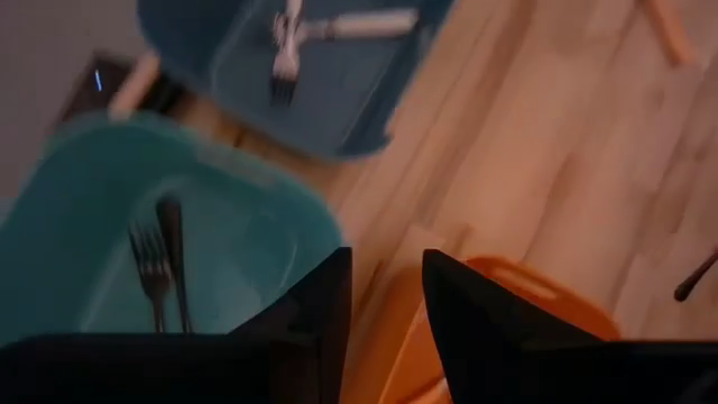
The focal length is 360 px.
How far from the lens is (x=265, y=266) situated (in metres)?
0.33

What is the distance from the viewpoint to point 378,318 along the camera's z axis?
1.170ft

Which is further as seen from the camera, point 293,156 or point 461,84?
point 461,84

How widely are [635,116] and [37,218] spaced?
1.943 ft

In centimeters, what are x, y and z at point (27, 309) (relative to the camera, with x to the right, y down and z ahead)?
(-21.7, 6.7, 23.4)

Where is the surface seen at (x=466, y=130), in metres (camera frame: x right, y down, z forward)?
(0.113, -0.081, 0.392)

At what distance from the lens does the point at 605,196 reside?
0.43m

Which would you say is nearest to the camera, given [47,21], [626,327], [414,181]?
[414,181]

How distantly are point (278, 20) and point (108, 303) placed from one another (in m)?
0.29

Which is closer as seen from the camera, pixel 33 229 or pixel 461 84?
pixel 33 229

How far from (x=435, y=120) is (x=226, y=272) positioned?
25.7 cm

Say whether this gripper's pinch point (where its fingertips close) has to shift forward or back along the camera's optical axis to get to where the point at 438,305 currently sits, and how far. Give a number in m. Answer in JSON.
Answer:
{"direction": "back", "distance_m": 0.018}

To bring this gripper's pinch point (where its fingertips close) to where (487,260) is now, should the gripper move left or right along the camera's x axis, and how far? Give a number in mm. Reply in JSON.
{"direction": "right", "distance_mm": 83}

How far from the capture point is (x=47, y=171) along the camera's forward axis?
20.3 cm

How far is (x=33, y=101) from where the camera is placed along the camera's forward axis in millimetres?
1019

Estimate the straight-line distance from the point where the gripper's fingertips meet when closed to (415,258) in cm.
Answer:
26.8

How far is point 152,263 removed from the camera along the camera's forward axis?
309 mm

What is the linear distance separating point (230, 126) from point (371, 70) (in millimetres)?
150

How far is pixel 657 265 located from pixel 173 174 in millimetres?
552

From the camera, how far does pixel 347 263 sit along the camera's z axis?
0.09m

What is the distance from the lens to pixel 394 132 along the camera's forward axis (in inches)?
14.74

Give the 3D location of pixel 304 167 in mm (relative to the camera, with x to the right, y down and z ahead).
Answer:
(-55, -37, 350)

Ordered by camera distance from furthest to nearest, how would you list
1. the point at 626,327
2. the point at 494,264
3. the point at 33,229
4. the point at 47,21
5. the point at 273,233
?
the point at 47,21, the point at 626,327, the point at 273,233, the point at 494,264, the point at 33,229

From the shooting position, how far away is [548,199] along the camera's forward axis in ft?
1.35

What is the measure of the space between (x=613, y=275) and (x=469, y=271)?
0.44 meters

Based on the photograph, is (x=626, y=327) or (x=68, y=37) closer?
(x=626, y=327)

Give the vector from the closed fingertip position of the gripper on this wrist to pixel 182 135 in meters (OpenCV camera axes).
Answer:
(-0.117, -0.061, 0.106)
